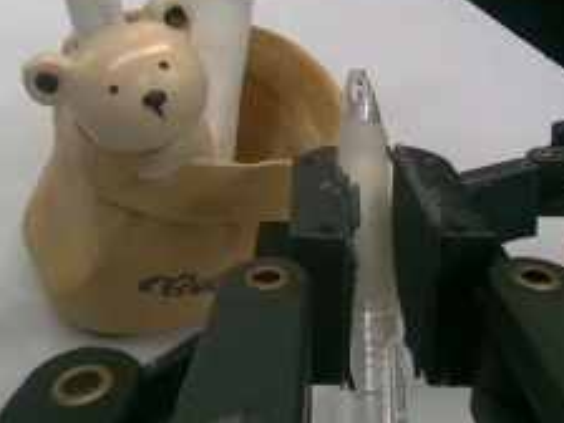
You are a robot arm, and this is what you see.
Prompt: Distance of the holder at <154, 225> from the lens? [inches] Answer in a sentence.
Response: The z-distance from the camera to the holder at <154, 225> is 5.4 inches.

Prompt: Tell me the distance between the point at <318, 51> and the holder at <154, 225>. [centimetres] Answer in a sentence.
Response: Measured in 3D, the distance from the point at <318, 51> to the holder at <154, 225> is 22.4 centimetres.

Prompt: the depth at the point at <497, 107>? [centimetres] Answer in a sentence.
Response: Seen from the camera, the point at <497, 107> lies at a depth of 35.3 centimetres.

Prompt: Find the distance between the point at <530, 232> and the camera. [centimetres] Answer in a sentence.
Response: Measured from the camera, the point at <530, 232> is 16.2 centimetres away.

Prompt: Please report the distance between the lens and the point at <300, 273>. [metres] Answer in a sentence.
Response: Seen from the camera, the point at <300, 273> lies at a depth of 0.074 metres.

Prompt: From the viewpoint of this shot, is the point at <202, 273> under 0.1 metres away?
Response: No.

